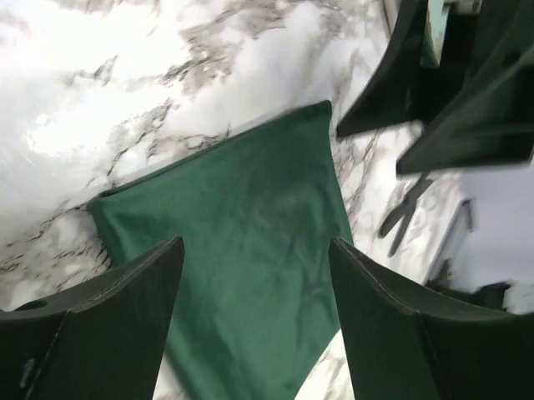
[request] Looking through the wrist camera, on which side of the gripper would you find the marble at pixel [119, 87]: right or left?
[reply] left
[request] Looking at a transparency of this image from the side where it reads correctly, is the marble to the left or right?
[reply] left
